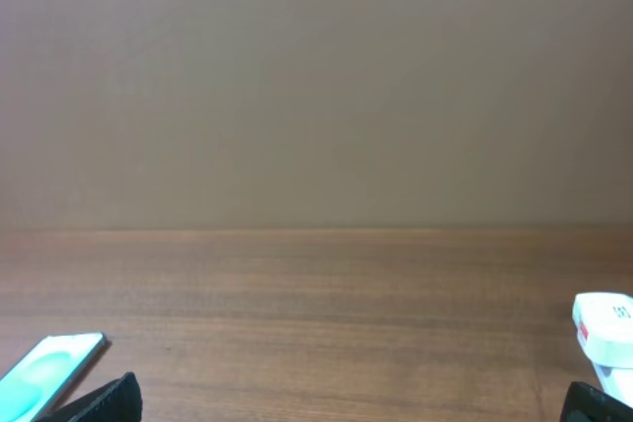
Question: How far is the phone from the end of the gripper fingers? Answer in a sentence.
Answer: Distance is 41.0 cm.

